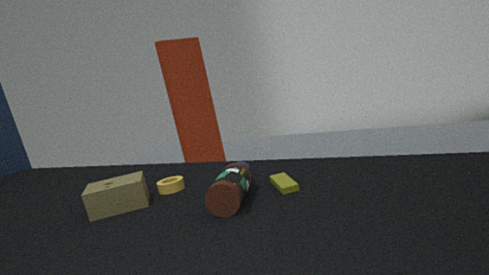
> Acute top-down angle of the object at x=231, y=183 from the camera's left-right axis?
80°
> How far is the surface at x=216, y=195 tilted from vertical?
0°
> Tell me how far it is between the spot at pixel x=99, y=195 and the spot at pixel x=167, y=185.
11.9cm
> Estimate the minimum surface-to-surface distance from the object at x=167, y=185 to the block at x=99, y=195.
1.9cm
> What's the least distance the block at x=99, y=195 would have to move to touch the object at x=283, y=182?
21.4cm
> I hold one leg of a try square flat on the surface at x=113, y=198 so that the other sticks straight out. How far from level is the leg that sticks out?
0°
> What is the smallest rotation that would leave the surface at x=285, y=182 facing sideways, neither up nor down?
89°
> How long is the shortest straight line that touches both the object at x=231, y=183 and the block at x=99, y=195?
13.6cm
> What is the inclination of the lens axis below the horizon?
10°
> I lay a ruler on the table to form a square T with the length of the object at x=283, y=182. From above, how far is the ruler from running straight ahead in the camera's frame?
79°
